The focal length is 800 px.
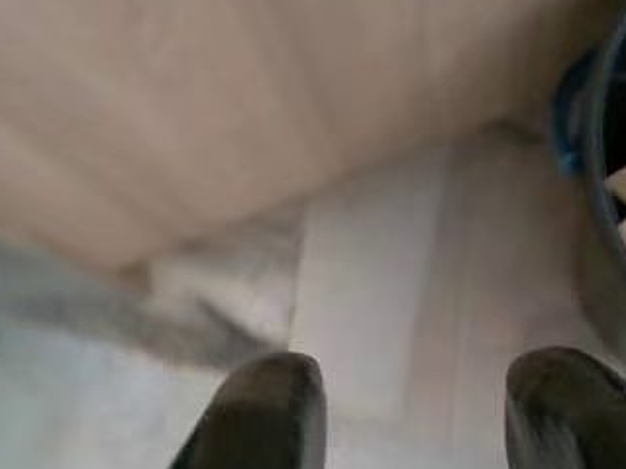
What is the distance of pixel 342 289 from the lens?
2.362 feet

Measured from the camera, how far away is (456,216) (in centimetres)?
71.7

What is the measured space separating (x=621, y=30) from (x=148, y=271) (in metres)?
0.495

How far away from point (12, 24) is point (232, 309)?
424 mm

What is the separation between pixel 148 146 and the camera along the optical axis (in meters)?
0.490

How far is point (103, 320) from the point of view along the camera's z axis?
77.6 centimetres

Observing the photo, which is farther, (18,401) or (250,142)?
(18,401)

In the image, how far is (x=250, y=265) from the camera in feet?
2.441

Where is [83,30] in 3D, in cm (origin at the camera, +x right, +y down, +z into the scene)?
(-10.0, -8.9, 36.7)

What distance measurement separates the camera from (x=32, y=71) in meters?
0.383

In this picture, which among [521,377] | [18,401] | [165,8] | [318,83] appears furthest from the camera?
[18,401]

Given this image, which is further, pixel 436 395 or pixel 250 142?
pixel 436 395

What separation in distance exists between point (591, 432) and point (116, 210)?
0.521m

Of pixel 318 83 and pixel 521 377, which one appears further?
pixel 318 83

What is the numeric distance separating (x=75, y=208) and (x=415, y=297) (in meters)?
0.308

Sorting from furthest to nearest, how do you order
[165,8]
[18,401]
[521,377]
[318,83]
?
1. [18,401]
2. [318,83]
3. [165,8]
4. [521,377]

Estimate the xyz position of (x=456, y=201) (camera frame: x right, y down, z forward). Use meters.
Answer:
(0.130, -0.029, 0.721)

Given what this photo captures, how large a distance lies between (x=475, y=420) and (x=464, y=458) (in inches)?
1.32

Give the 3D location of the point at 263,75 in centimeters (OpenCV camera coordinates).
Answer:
(-2.7, -8.8, 46.2)

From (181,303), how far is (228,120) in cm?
29.7

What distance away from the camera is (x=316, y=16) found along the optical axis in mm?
426

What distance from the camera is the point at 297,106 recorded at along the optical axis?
0.513m

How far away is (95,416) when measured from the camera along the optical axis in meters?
0.761
